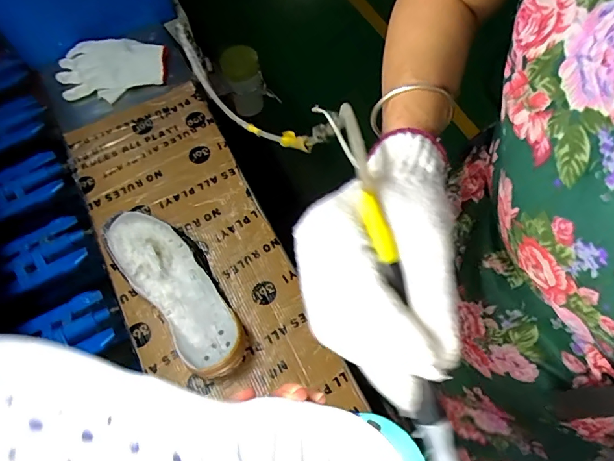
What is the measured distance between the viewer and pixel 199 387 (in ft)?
1.833

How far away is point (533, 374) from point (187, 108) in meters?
0.649

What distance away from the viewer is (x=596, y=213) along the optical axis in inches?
7.05

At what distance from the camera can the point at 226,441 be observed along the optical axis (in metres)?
0.218

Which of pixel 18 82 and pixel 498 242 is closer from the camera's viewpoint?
pixel 498 242

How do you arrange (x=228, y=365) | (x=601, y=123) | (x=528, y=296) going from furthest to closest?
1. (x=228, y=365)
2. (x=528, y=296)
3. (x=601, y=123)

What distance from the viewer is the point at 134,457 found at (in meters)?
0.191

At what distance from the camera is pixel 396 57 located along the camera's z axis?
34.0 cm

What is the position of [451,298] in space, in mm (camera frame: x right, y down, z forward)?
(72, 34, 221)

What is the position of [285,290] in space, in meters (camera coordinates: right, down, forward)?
(-0.029, 0.083, 0.616)

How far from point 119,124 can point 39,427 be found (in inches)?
26.33

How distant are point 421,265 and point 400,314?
0.031m

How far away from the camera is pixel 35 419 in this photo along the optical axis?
7.05 inches

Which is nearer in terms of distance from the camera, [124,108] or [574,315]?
[574,315]

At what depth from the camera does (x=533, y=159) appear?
206mm

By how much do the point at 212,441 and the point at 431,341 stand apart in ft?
0.375

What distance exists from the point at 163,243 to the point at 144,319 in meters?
0.107

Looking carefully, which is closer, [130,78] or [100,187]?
[100,187]

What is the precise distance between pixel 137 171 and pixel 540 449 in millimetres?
648

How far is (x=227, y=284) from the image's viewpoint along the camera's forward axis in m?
0.622

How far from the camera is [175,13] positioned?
0.939 metres

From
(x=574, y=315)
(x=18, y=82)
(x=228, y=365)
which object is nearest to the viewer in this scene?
(x=574, y=315)

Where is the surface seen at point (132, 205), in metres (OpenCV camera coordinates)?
(-0.267, -0.038, 0.681)
